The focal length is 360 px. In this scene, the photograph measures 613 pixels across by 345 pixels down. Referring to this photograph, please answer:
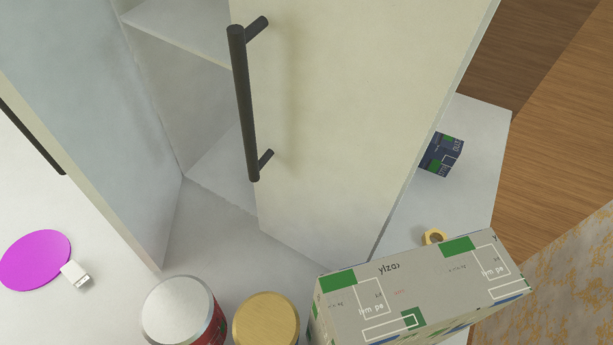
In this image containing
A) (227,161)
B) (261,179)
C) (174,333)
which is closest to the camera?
(174,333)

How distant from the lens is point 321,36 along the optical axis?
0.23m

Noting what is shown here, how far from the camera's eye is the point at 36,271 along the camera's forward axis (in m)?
0.48

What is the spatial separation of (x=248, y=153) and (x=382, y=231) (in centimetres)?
17.2

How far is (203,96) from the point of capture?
53.4 centimetres

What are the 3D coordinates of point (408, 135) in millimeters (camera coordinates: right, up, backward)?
(71, 26, -250)

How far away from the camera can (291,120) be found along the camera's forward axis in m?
0.31

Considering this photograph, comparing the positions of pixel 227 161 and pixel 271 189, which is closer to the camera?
pixel 271 189

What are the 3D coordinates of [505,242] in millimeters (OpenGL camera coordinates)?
(795, -280, -1429)

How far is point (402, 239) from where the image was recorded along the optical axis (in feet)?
1.76

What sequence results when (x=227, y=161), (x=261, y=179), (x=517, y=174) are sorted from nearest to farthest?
(x=261, y=179) < (x=227, y=161) < (x=517, y=174)

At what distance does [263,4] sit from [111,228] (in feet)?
1.43

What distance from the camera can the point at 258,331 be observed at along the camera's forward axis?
341mm

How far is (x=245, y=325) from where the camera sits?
0.34 meters

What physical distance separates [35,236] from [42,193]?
0.08m

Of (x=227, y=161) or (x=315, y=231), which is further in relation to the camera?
(x=227, y=161)

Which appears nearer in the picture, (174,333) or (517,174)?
(174,333)

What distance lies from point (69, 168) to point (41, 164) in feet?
1.24

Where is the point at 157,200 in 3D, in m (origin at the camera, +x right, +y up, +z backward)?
(-0.197, -0.037, -0.474)

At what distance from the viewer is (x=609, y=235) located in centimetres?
74.2

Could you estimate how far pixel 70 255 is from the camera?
50.1 centimetres

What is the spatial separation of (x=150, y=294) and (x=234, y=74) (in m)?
0.25

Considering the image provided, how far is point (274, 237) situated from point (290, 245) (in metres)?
0.03
